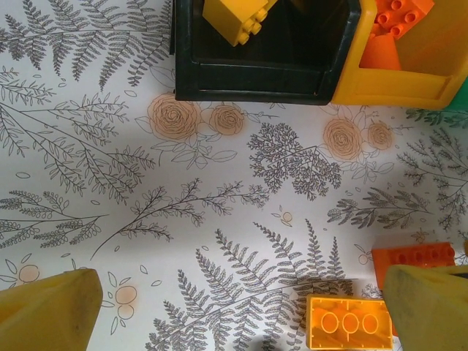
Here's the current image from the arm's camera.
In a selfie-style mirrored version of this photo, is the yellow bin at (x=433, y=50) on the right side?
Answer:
no
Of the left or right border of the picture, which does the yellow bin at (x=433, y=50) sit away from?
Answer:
left
